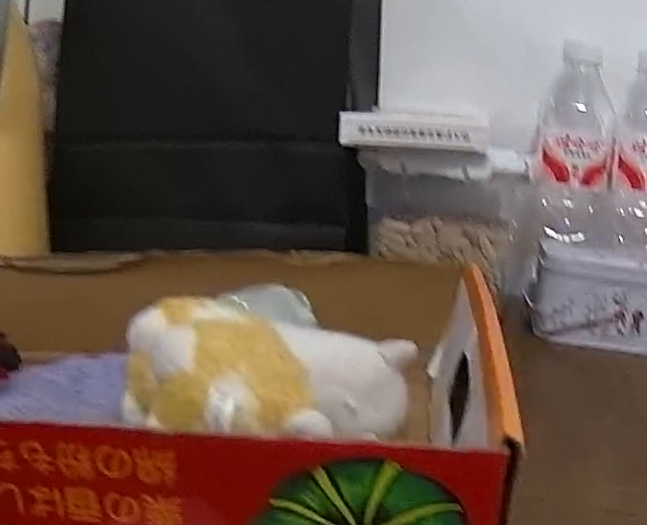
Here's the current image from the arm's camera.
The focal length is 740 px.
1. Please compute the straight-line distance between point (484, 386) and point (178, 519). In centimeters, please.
Around 10.8 centimeters
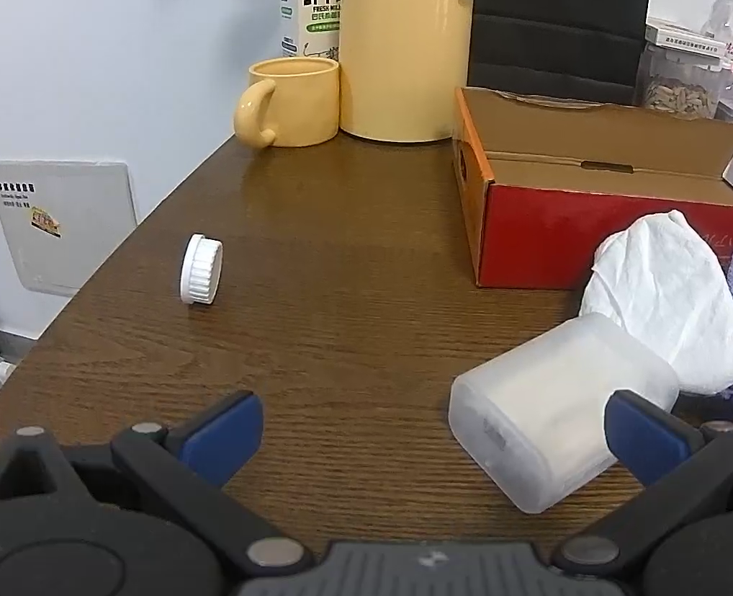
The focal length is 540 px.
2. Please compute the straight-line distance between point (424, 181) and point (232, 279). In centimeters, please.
Around 20.4 centimeters
